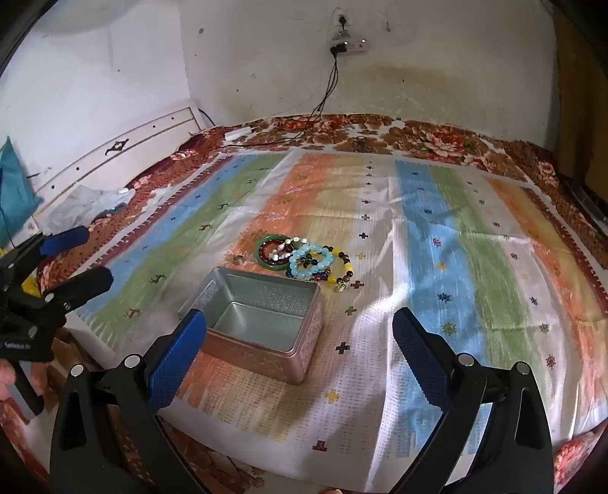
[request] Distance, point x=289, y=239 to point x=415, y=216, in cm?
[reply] 26.5 cm
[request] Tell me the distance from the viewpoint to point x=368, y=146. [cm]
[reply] 81.9 cm
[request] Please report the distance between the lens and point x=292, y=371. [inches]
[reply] 7.9 in
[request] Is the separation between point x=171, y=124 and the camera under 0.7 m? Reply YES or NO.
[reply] NO
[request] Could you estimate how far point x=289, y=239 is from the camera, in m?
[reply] 0.406 m
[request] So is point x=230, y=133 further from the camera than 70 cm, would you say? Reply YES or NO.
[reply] YES
